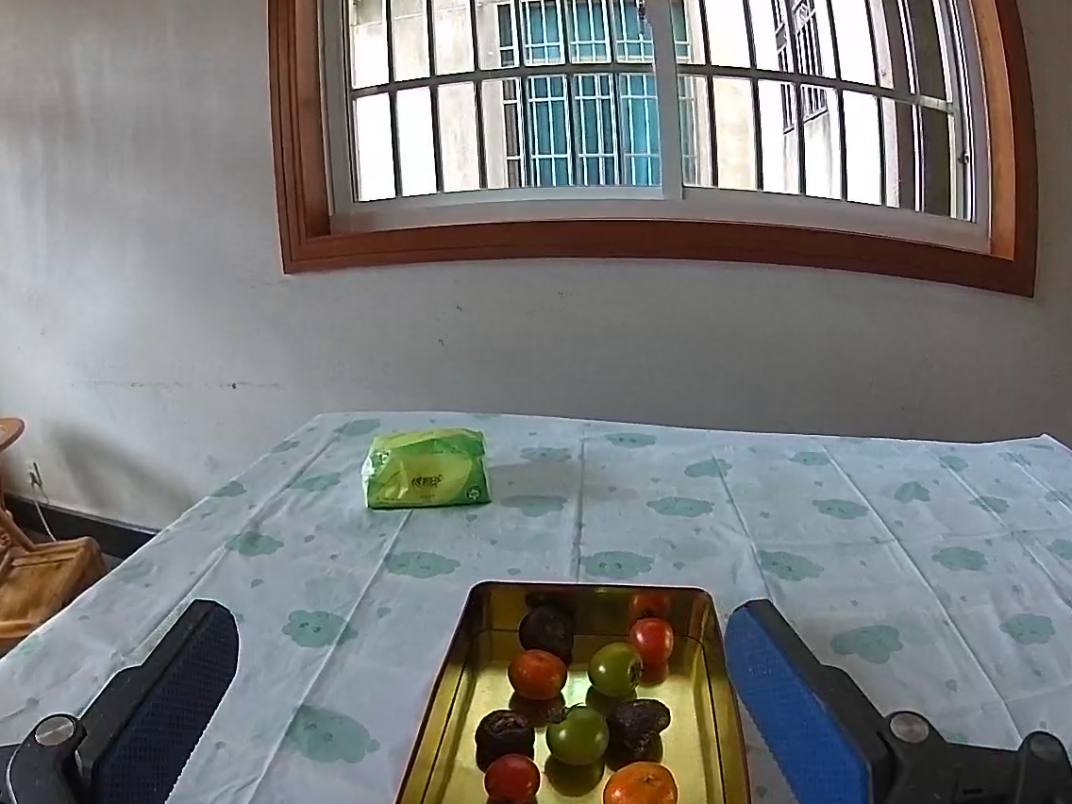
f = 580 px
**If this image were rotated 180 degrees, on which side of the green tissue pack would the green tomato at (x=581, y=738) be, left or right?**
left

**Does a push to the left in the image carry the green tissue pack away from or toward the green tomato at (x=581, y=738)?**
away from

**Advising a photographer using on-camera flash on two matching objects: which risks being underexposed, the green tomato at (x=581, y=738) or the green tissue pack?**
the green tissue pack

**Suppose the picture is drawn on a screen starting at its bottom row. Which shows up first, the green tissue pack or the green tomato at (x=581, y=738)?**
the green tomato

